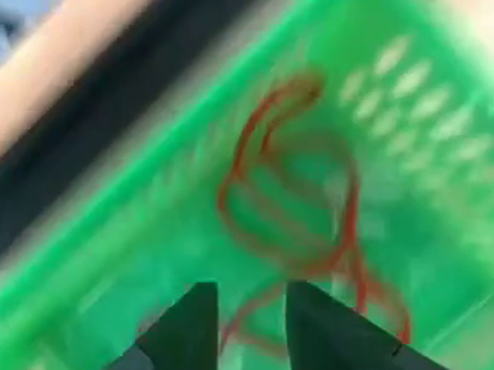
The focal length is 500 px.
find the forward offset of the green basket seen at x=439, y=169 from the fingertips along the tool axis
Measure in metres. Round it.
~0.03 m
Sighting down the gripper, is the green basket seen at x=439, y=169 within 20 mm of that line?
no
